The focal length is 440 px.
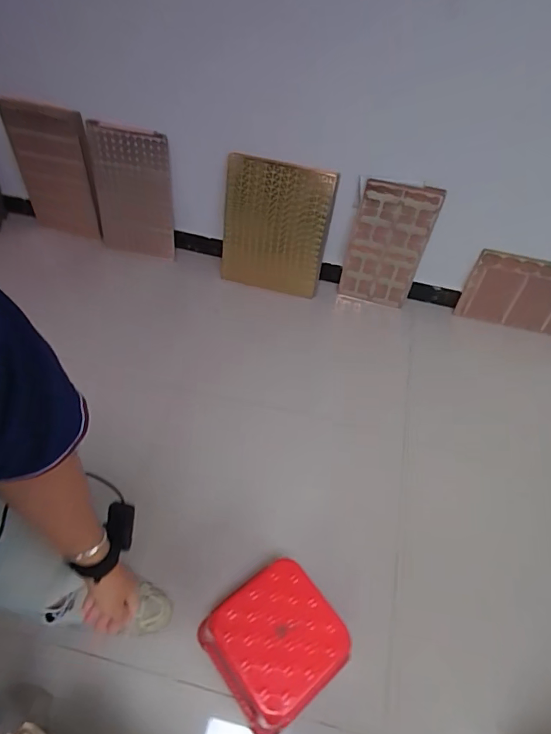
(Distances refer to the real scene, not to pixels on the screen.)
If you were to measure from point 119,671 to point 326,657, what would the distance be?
0.51 metres

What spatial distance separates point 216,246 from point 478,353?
119.2cm

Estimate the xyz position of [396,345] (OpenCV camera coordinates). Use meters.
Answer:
(0.532, -0.096, 1.934)

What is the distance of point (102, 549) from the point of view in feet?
1.76

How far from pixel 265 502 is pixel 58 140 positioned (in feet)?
5.11

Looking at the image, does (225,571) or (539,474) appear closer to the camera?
(225,571)

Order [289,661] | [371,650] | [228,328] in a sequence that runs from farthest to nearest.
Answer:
[228,328] > [371,650] > [289,661]

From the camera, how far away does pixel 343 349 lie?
197.9cm

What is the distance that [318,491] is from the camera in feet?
5.67

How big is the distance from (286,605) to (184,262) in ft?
4.59

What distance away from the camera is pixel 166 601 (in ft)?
3.68

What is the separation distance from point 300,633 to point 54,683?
59.9 centimetres

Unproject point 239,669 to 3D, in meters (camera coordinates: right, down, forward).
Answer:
(-0.071, 0.600, 0.875)

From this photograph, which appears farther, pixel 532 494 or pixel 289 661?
pixel 532 494

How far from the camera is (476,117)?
4.936 feet

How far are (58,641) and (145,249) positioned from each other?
4.593 ft

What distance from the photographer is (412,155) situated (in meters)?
1.66

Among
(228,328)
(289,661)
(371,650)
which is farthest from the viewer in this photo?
(228,328)

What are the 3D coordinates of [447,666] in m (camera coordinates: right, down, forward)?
(0.598, 1.041, 1.534)

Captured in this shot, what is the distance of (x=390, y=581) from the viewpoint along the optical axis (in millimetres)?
1625

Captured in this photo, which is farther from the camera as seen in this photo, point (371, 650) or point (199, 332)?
point (199, 332)

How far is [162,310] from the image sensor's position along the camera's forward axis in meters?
1.81

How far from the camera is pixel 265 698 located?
84.9cm
